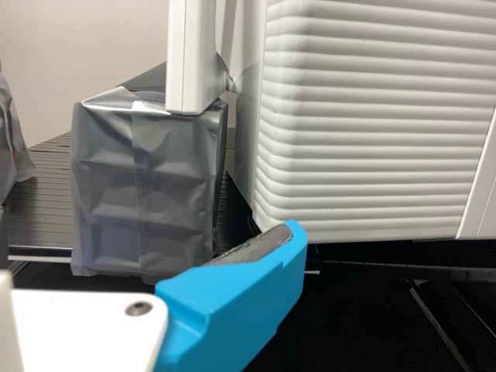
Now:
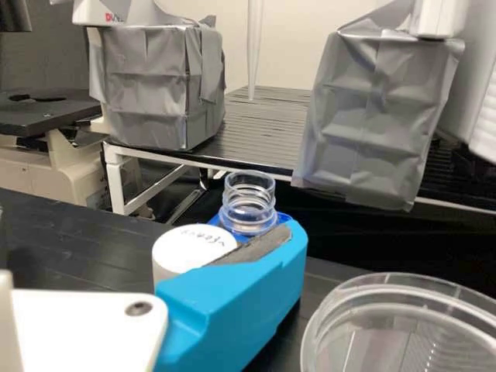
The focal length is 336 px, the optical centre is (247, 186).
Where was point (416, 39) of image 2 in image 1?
[169, 113]
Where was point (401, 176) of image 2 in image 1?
[191, 254]
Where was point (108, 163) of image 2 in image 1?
out of view
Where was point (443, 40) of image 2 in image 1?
[197, 115]
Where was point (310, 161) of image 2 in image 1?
[88, 247]
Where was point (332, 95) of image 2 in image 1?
[93, 173]
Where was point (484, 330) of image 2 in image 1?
out of view
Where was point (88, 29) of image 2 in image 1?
out of view
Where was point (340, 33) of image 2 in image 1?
[85, 105]
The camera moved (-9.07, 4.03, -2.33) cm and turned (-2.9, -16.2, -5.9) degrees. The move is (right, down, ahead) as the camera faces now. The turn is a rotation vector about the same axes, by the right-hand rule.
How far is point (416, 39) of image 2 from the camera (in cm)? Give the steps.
In image 1: (169, 113)
Lens distortion: small
Corrected for the turn = (169, 113) rotated by (2.9, 16.2, 5.9) degrees = (274, 94)
Shift in x = 274 - 416 = -142 px
Pixels from centre = 274 - 247 = 27 px
Depth = (focal length * move right - pixels from centre * move ahead) / shift = (336 * (-9.07) - 27 * (-2.33)) / (-142) = (-3047.52 - (-62.91)) / (-142) = -2984.61 / (-142) = 21.0 cm
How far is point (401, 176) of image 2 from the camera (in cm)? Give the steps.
In image 1: (191, 254)
Lens distortion: small
Corrected for the turn = (191, 254) rotated by (2.9, 16.2, 5.9) degrees = (281, 235)
Shift in x = 281 - 401 = -120 px
Pixels from centre = 281 - 247 = 34 px
Depth = (focal length * move right - pixels from centre * move ahead) / shift = (336 * (-9.07) - 34 * (-2.33)) / (-120) = (-3047.52 - (-79.22)) / (-120) = -2968.3 / (-120) = 24.7 cm
